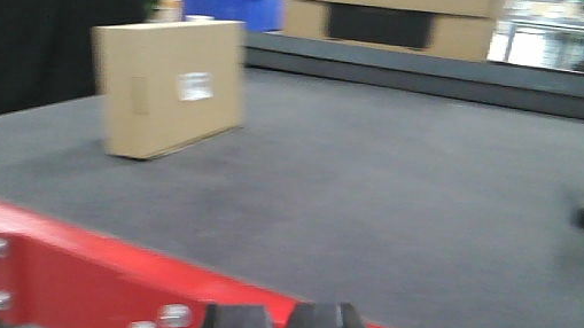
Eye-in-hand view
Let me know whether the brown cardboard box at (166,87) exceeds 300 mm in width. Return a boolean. false
